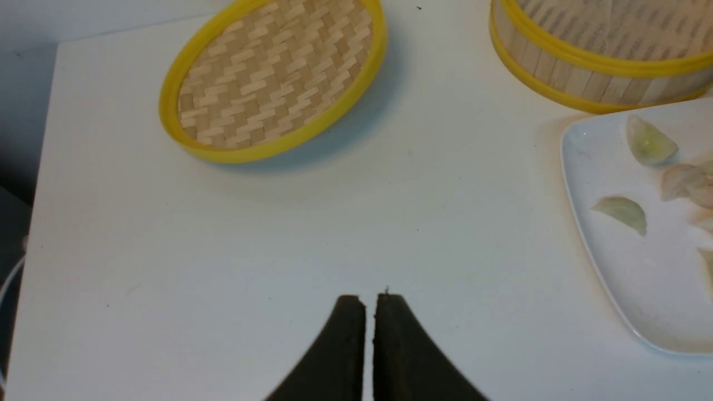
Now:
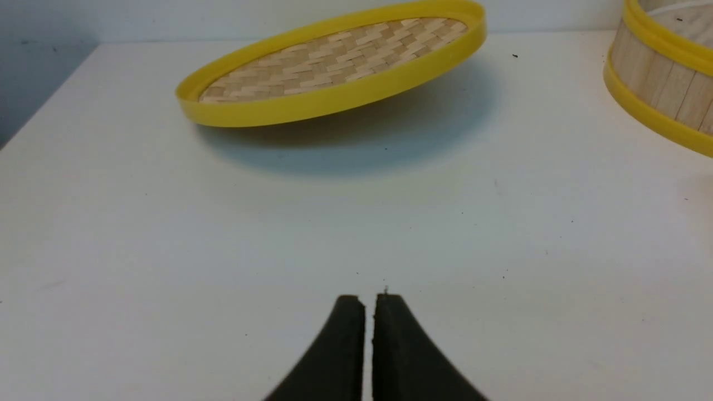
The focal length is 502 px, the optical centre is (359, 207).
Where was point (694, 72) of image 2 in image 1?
[541, 49]
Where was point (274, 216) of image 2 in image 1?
[263, 209]
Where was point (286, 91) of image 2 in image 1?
[241, 88]
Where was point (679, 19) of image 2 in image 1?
out of view
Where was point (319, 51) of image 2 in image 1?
[256, 31]
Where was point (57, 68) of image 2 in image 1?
[24, 67]
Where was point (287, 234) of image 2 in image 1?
[275, 222]
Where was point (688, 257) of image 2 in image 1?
[530, 195]
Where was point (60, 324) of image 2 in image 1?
[154, 314]
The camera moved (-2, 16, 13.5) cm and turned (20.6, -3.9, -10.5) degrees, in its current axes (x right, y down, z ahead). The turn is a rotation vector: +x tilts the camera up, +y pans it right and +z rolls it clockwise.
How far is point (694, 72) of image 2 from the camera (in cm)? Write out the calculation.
Match in image 1: (541, 49)
Lens distortion: small
Without the rotation = (541, 49) rotated by (-20.6, 3.9, 10.5) degrees = (583, 270)
Shift in y = 270 − 72 = 198 px
Pixels from centre = 270 − 207 = 63 px
Depth = (focal length × move down − pixels from centre × move ahead) ÷ shift = (502 × 16 − 63 × 13.5) ÷ 198 = (8032 − 850.5) ÷ 198 = 7181.5 ÷ 198 = 36.3 cm
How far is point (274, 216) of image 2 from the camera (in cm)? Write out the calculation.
Match in image 1: (263, 209)
Lens distortion: small
Without the rotation = (263, 209) rotated by (-20.6, 3.9, 10.5) degrees = (277, 380)
Shift in y = 380 − 216 = 164 px
Pixels from centre = 380 − 207 = 173 px
Depth = (focal length × move down − pixels from centre × move ahead) ÷ shift = (502 × 16 − 173 × 13.5) ÷ 164 = (8032 − 2335.5) ÷ 164 = 5696.5 ÷ 164 = 34.7 cm
